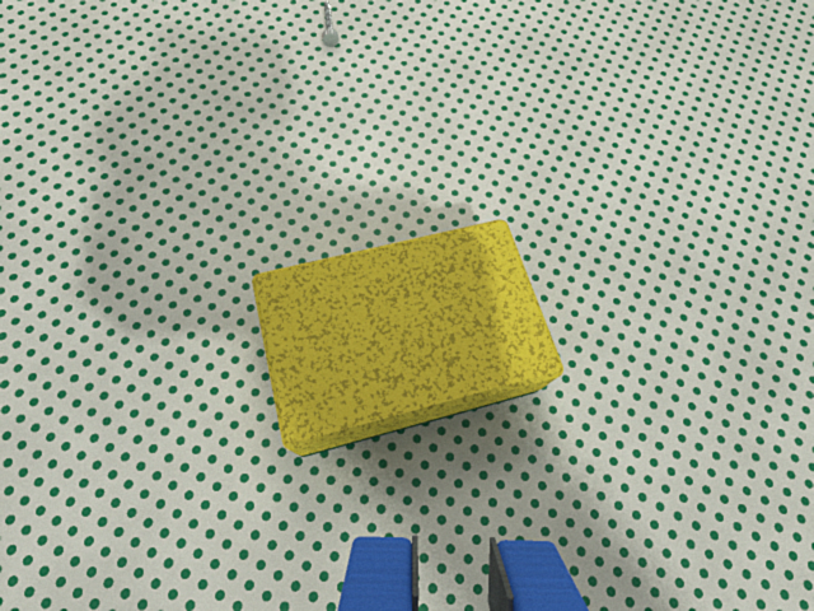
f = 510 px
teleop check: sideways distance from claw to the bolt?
Left: 2.2 in

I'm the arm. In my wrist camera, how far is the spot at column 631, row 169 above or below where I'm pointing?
Up: 4.7 in

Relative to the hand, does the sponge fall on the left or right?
Left

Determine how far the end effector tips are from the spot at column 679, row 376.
7.0 in

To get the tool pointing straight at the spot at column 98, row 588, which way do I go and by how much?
Left: 5.1 in, down: 2.3 in

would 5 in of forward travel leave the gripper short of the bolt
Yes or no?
Yes

